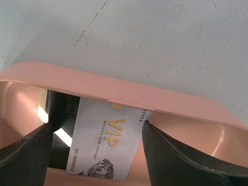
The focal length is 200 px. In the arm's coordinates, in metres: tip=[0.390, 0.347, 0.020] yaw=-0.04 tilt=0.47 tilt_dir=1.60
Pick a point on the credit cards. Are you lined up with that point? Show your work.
Credit cards: at (105, 140)
Spot straight below the gripper: (97, 124)
Offset right in the image ≈ 0.006 m
Offset up in the image ≈ -0.016 m
Image right, in the arm's axes = (cos(yaw), sin(yaw)) = (cos(-0.04), sin(-0.04)) = (0.999, -0.040)
Image up, in the arm's axes = (-sin(yaw), cos(yaw)) = (0.040, 0.999)
Move = offset right × image right + offset up × image up = 0.006 × (0.999, -0.040) + (-0.016) × (0.040, 0.999) = (0.005, -0.016) m
Goal = tip + move = (0.390, 0.347) + (0.005, -0.016) = (0.395, 0.331) m
Length of the move = √(0.005² + (-0.016)²) = 0.017 m
Lined up (within 0.02 m)? 0.017 < 0.02, so yes
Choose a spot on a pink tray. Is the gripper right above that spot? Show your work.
Pink tray: at (123, 93)
Spot straight below the gripper: (97, 124)
Offset right in the image ≈ 0.014 m
Offset up in the image ≈ 0.039 m
Image right, in the arm's axes = (cos(yaw), sin(yaw)) = (cos(-0.04), sin(-0.04)) = (0.999, -0.040)
Image up, in the arm's axes = (-sin(yaw), cos(yaw)) = (0.040, 0.999)
Move = offset right × image right + offset up × image up = 0.014 × (0.999, -0.040) + 0.039 × (0.040, 0.999) = (0.016, 0.038) m
Goal = tip + move = (0.390, 0.347) + (0.016, 0.038) = (0.406, 0.385) m
Length of the move = √(0.016² + 0.038²) = 0.041 m
Lined up (within 0.02 m)? 0.041 ≥ 0.02, so no
